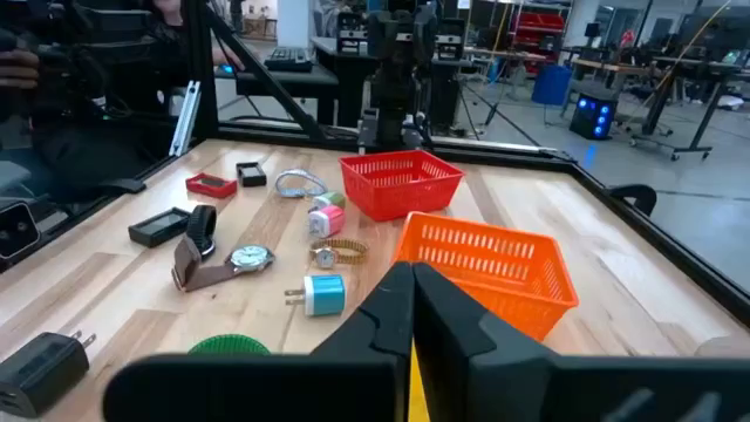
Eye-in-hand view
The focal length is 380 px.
Input: Does the black plug appear somewhere other than left of the photo's centre?
[A] no [B] yes
Output: [A] no
Input: Which side of the wristwatch, right or left in the camera view, faces away from the black plug?
[A] left [B] right
Output: [B] right
Input: Taking rightward in the camera view as positive, is the sideways position of the wristwatch minus that of the gripper negative or positive?
[A] negative [B] positive
Output: [A] negative
